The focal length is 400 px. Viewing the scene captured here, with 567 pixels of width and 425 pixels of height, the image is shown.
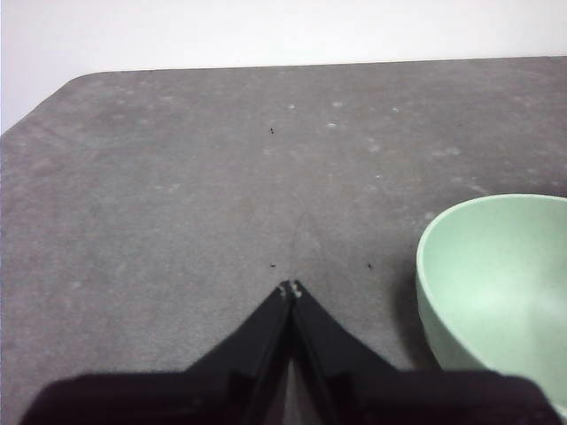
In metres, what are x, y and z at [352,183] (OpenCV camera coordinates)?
(0.062, -0.029, 0.403)

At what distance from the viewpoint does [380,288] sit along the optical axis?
0.288 meters

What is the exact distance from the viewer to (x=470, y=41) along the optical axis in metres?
0.736

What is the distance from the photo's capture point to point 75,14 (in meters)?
0.683

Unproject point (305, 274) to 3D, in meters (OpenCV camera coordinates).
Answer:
(0.011, 0.047, 0.301)

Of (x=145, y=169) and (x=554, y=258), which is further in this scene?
(x=145, y=169)

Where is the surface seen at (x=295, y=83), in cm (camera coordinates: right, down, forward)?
(0.9, -21.3, 66.3)

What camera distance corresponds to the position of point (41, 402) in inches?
2.09

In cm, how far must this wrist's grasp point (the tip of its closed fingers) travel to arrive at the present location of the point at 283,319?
2.6

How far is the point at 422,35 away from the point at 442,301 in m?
0.636

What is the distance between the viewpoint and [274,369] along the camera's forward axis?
9.6 cm

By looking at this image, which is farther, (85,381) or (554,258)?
(554,258)

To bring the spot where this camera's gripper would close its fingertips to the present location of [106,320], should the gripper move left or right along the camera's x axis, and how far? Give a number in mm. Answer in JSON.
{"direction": "left", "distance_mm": 123}

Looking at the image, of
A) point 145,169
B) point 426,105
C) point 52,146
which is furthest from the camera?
point 426,105

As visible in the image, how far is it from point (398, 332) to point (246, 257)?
0.417ft

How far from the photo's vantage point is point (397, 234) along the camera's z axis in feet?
1.105

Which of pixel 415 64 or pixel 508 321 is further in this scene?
pixel 415 64

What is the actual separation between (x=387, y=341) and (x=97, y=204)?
0.955 feet

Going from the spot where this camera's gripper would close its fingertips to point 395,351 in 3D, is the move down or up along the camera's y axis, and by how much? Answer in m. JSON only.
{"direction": "down", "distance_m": 0.058}

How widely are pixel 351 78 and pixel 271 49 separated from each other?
16.2cm

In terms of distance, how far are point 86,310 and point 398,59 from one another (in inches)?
26.72

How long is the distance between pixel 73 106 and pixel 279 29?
361mm

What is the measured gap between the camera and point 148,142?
491mm

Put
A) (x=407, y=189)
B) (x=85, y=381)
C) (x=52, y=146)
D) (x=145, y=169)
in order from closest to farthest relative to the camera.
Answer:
(x=85, y=381) < (x=407, y=189) < (x=145, y=169) < (x=52, y=146)

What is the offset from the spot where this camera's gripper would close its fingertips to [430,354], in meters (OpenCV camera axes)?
(0.085, 0.059, 0.111)

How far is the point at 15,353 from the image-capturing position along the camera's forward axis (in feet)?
0.832

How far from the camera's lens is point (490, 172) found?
1.358ft
